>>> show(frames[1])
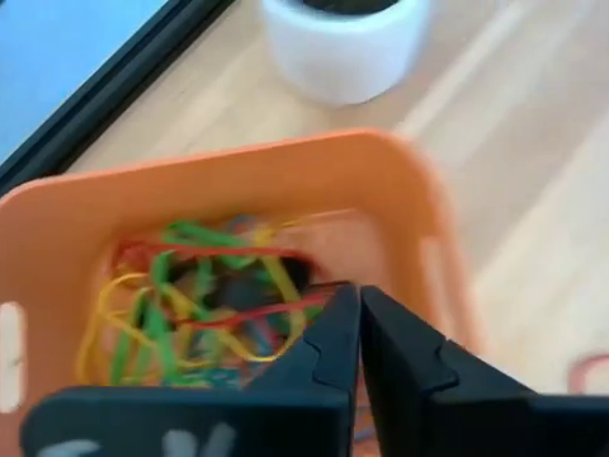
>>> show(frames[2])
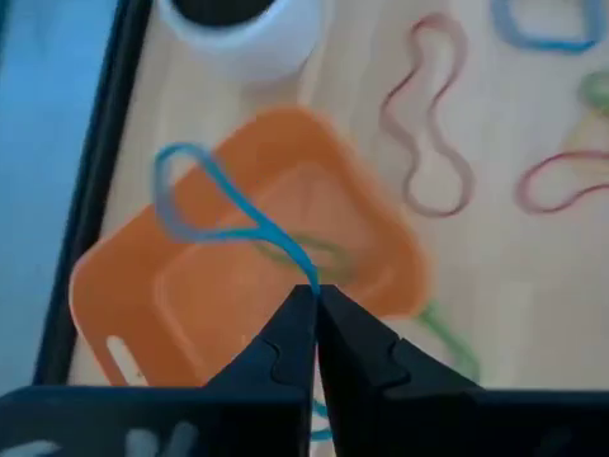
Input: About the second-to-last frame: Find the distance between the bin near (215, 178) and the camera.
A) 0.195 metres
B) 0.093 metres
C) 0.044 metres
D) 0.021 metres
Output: A
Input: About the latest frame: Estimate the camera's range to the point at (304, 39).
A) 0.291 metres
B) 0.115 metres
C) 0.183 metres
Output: A
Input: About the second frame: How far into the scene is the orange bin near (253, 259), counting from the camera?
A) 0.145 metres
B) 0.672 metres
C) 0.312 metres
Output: C
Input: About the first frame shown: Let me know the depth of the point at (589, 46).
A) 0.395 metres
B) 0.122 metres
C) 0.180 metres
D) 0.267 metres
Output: D
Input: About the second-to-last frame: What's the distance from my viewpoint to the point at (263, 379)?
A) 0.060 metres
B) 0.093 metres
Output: A
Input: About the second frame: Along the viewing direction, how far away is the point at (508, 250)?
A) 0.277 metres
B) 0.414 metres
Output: A
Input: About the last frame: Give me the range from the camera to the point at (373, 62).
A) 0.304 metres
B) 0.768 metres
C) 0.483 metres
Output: A
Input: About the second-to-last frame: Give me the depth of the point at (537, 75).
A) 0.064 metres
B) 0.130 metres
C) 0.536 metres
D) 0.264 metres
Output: D
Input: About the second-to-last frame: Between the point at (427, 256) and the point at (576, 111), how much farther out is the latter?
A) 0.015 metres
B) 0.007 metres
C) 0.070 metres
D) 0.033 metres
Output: C
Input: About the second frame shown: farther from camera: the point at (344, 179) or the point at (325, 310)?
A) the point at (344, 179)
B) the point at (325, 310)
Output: A
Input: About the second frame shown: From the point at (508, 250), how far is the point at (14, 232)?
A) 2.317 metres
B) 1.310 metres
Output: B
